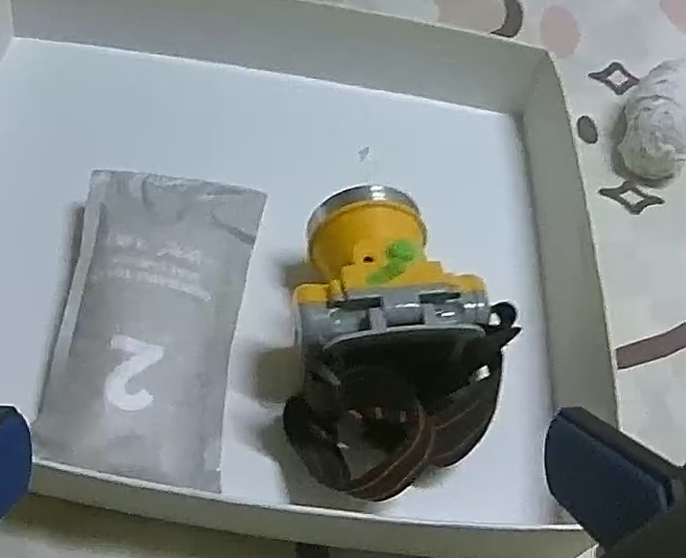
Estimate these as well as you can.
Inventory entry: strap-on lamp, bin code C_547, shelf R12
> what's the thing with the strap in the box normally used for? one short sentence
It's a headlamp, worn on the head to give hands-free light.
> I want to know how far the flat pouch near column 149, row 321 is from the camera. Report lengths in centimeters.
29.1 cm
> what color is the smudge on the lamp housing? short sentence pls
The smudge on the lamp housing is green.
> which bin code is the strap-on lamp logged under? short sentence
The strap-on lamp is logged under bin code C_547.
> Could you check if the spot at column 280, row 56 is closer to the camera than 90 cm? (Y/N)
Y
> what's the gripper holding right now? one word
Nothing
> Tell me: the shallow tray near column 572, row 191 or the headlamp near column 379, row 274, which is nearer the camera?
The headlamp
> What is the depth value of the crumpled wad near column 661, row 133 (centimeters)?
36.8 cm
